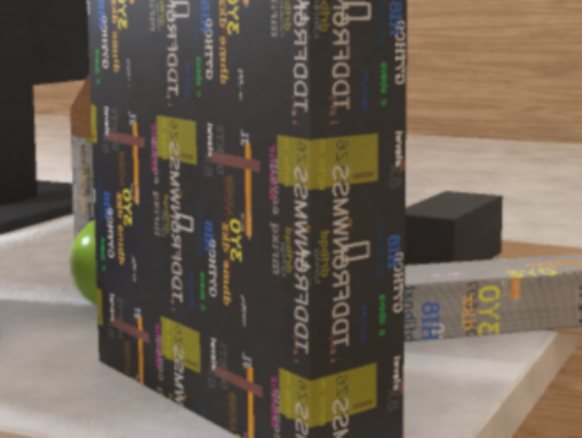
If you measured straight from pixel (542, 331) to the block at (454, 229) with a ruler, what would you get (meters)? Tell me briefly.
Approximately 0.123 metres.

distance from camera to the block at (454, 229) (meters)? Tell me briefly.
It's 0.745 metres away.

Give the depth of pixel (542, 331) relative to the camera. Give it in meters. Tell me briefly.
The camera is 0.645 metres from pixel (542, 331).

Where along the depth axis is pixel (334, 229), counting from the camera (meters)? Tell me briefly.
0.442 metres from the camera.

